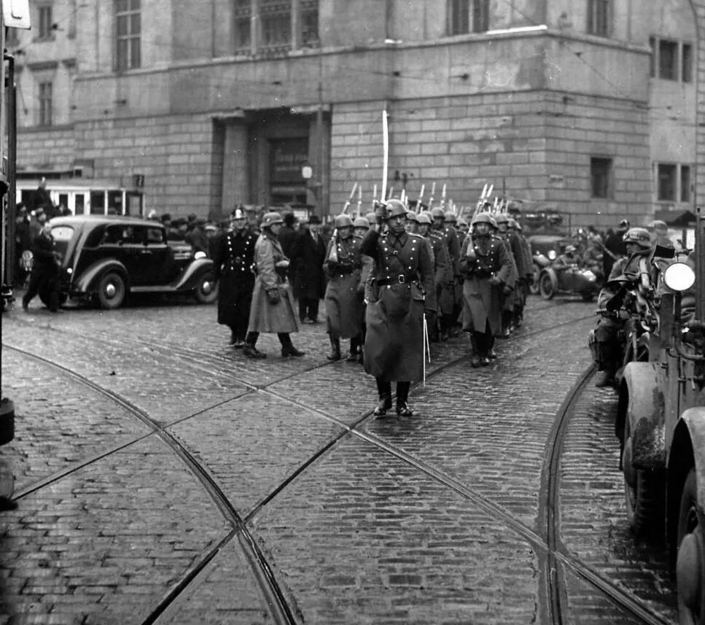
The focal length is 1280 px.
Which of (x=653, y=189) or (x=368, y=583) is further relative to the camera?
(x=653, y=189)

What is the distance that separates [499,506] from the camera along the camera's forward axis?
269 inches

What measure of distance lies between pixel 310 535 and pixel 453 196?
108 ft

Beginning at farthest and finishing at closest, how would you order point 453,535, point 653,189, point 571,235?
point 653,189 → point 571,235 → point 453,535

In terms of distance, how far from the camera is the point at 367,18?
40.1 metres

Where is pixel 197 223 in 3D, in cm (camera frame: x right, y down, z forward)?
(-351, -201, 2896)

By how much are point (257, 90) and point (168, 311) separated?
72.1 feet

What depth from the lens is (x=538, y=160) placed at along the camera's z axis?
3702 cm

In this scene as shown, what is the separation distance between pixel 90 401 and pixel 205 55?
3548 centimetres

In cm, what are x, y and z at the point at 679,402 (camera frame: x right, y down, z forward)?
(142, 39, 553)

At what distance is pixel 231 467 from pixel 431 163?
104 ft

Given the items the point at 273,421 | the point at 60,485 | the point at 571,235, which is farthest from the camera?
the point at 571,235

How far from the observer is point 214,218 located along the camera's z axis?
1729 inches

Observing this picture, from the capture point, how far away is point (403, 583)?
17.6 feet

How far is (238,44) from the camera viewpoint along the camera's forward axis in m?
44.5

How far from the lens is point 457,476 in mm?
7677

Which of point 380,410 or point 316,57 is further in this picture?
point 316,57

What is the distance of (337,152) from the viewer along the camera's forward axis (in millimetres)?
41148

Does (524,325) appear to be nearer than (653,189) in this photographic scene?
Yes

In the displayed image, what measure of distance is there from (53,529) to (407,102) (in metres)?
34.3

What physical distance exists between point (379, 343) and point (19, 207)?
22024mm

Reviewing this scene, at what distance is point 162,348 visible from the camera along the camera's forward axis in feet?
51.6

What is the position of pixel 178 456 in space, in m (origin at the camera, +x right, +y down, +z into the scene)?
(-1.13, 0.93, 8.36)
